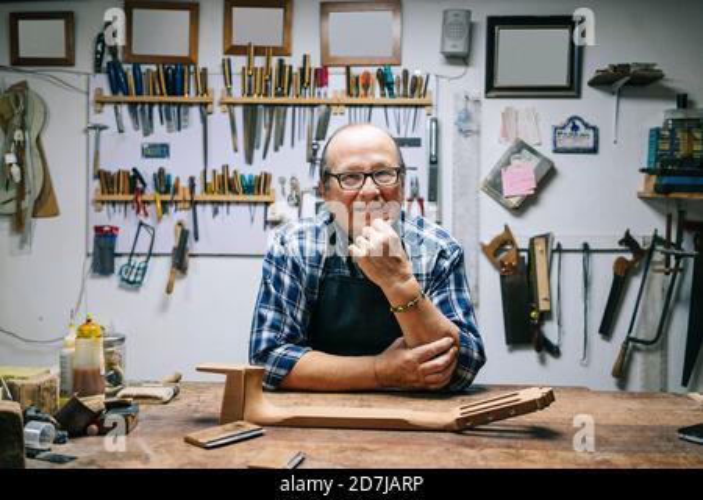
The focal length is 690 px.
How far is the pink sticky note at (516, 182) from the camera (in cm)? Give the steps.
Opposite edges: (501, 181), (536, 181)
Physical span parallel to the image plane ≈ 19.9 cm
Span in pixels = 536 - 501 = 35 px
Distance = focal length · physical span / span in pixels = 690 · 19.9 / 35 = 392.3 cm
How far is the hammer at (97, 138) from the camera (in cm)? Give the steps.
Opposite edges: (105, 124), (93, 178)
Physical span parallel to the image plane ≈ 31.7 cm
Span in pixels = √((105 - 93)² + (178 - 124)²) = 55 px
Distance = focal length · physical span / span in pixels = 690 · 31.7 / 55 = 397.7 cm
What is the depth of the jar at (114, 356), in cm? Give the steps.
Opposite edges: (114, 332), (114, 387)
Physical span parallel to the image plane ≈ 15.4 cm
Span in pixels = 387 - 332 = 55 px
Distance = focal length · physical span / span in pixels = 690 · 15.4 / 55 = 193.2 cm
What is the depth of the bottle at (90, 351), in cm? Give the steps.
Opposite edges: (89, 315), (88, 396)
Physical span parallel to the image plane ≈ 20.5 cm
Span in pixels = √((89 - 88)² + (396 - 315)²) = 81 px
Distance = focal length · physical span / span in pixels = 690 · 20.5 / 81 = 174.6 cm
